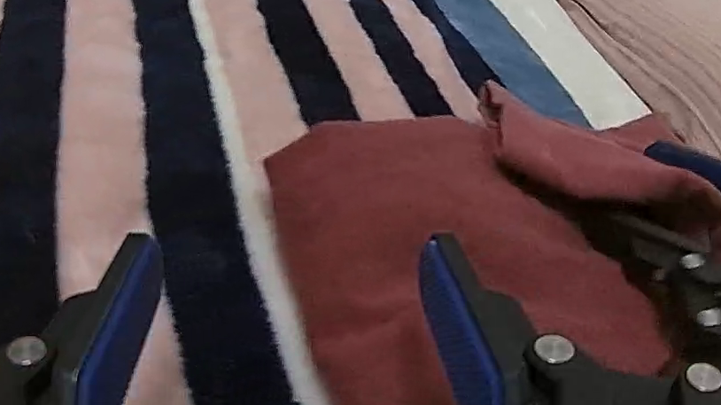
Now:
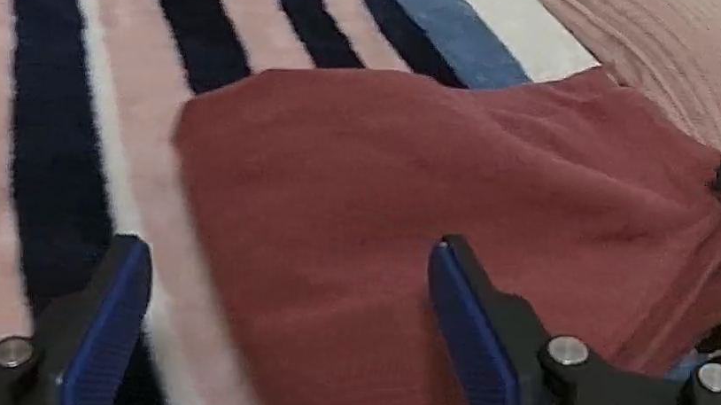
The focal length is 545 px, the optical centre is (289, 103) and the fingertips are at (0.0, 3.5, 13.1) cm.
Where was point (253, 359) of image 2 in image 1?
[329, 363]
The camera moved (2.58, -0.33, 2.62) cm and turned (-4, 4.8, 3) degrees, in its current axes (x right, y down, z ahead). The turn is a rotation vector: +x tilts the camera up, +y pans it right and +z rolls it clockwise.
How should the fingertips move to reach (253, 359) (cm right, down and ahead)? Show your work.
Match in image 1: (329, 363)
Lens distortion: too large to triangulate
Depth ≈ 14.3 cm
Right of the camera ≈ -1.0 cm
Down from the camera ≈ 7.3 cm
Offset = (right, down, depth) − fingertips = (-1.0, 7.3, 14.3) − (0.0, 3.5, 13.1) = (-1.0, 3.8, 1.2) cm
Between the fingers? no
